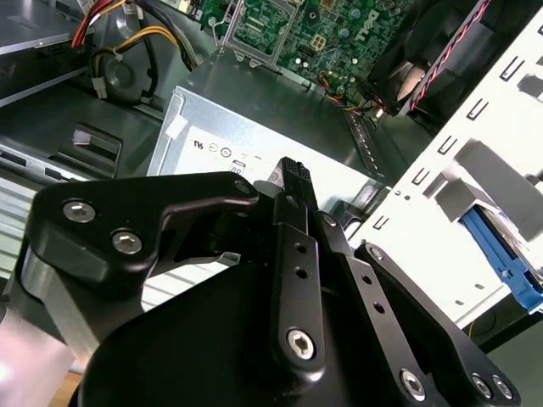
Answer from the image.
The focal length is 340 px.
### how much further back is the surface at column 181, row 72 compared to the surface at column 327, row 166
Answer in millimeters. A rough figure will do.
Approx. 117 mm.

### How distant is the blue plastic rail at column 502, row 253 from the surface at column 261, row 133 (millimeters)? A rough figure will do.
Approx. 254 mm.

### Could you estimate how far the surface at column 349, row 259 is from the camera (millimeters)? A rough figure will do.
Approx. 100 mm.

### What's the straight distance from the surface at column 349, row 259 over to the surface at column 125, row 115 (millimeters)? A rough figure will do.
Approx. 304 mm.

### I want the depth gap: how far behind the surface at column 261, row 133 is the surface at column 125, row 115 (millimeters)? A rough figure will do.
Approx. 133 mm.

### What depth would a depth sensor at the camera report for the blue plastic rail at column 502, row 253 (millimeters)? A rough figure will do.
Approx. 301 mm.

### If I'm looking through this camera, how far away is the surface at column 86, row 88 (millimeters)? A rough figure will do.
Approx. 328 mm.

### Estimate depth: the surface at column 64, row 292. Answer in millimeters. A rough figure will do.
Approx. 68 mm.

